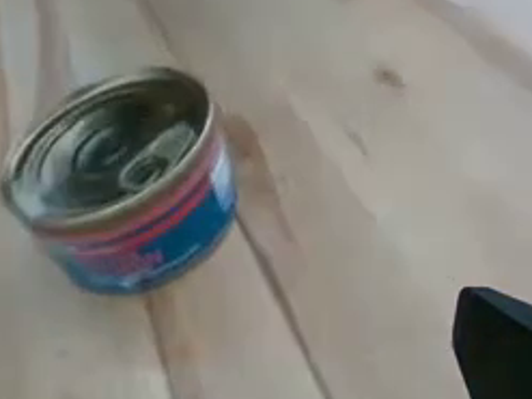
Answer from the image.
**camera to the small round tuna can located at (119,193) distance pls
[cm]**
About 23.7cm

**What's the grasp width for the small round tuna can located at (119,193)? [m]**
About 0.077m

